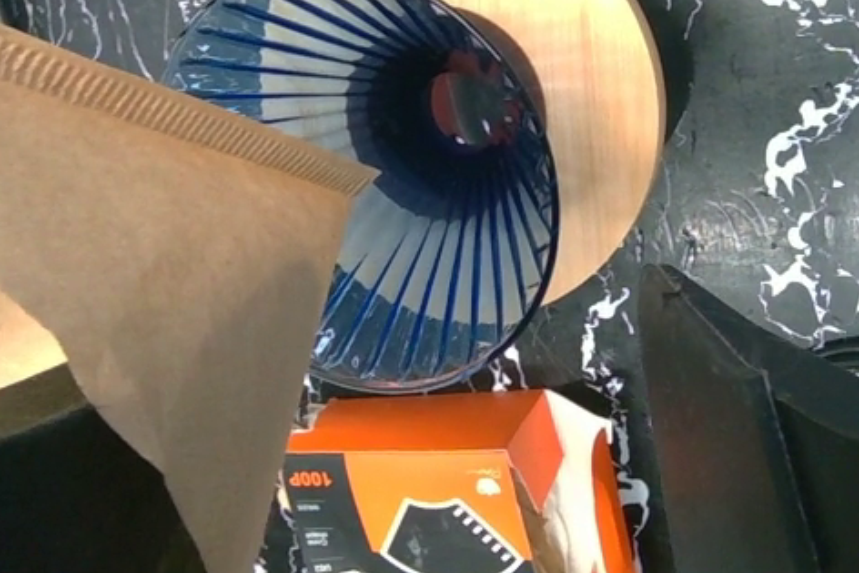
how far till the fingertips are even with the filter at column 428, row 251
41 mm

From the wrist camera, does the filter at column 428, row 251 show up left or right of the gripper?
left

